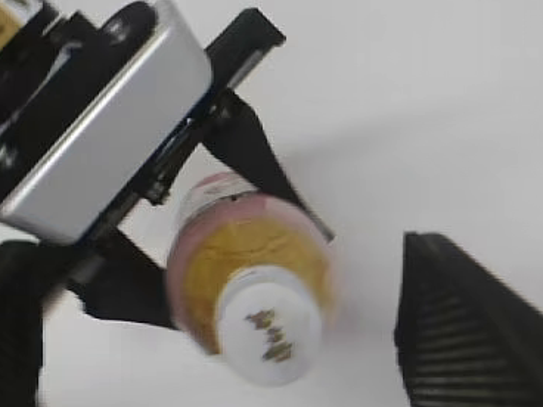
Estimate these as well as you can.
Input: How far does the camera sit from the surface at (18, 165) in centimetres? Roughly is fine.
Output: Around 18 cm.
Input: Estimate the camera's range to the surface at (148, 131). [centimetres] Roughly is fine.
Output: Around 19 cm.
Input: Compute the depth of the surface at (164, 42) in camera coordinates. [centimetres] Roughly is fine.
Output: Around 18 cm.
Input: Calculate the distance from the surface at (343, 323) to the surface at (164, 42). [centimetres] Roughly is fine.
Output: Around 30 cm.
